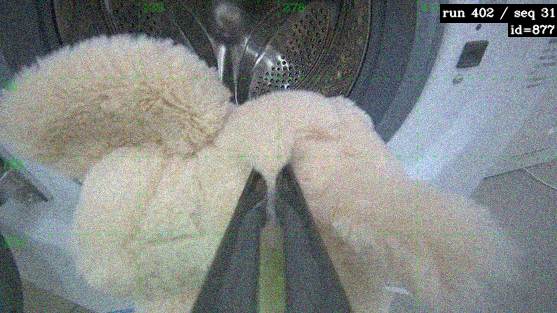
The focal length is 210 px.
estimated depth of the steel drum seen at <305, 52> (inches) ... 19.9
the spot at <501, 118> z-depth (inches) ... 8.1
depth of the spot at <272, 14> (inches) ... 17.9
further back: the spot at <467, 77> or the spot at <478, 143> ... spot at <478, 143>
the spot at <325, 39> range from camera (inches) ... 19.4
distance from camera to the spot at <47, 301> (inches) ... 19.0
